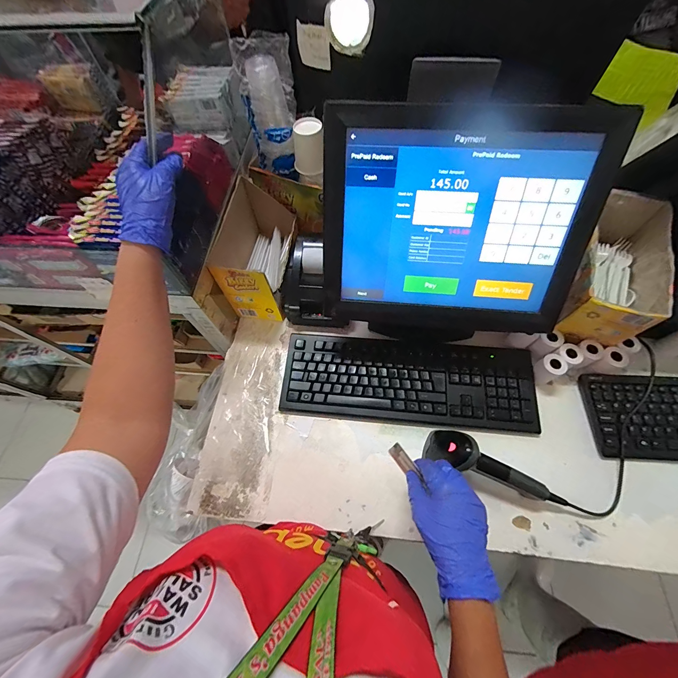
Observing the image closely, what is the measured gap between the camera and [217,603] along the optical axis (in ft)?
0.730

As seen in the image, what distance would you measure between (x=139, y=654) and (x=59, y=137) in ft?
2.466

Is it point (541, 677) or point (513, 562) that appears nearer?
point (541, 677)

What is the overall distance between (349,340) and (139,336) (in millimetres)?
352

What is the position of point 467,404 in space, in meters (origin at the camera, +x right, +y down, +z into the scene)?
(0.224, 0.115, 0.534)

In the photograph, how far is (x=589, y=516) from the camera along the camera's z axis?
0.471 meters

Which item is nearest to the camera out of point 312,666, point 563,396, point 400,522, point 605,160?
point 312,666

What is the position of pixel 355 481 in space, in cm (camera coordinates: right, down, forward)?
(2.7, 23.5, 50.6)

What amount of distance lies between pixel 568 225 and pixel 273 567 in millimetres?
520

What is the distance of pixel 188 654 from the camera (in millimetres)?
190

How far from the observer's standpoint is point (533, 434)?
525mm

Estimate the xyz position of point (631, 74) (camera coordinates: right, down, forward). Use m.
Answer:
(0.640, -0.579, 0.671)

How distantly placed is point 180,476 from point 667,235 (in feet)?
3.200

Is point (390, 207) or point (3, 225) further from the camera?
point (3, 225)

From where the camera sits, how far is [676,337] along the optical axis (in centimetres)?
55.0

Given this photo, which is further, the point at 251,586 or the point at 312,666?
the point at 251,586

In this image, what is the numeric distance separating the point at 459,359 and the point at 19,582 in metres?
0.566

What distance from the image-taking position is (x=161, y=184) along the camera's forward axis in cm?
35.3

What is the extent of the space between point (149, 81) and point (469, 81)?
0.428m

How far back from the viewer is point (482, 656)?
0.289 metres

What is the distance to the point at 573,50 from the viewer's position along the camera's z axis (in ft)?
1.591

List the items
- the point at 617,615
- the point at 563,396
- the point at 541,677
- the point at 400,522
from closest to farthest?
the point at 400,522 < the point at 563,396 < the point at 541,677 < the point at 617,615

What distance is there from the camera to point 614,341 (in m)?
0.526
